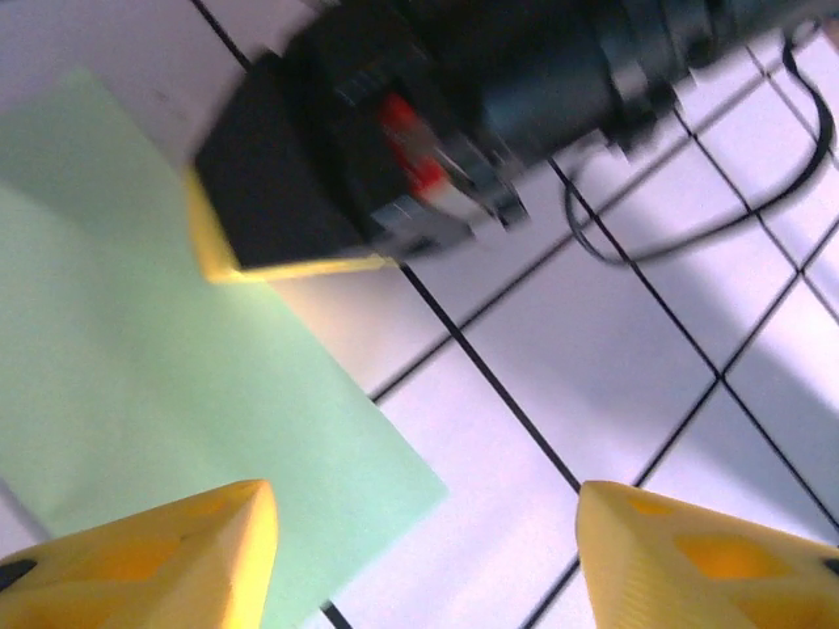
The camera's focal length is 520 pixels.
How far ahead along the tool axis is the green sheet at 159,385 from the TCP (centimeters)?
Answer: 7.4 cm
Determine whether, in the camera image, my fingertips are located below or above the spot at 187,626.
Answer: above
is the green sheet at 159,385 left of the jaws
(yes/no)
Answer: yes
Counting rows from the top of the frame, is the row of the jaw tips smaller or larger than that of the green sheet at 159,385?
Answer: larger
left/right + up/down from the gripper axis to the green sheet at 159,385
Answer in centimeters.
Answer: left: 8.7 cm and down: 2.4 cm
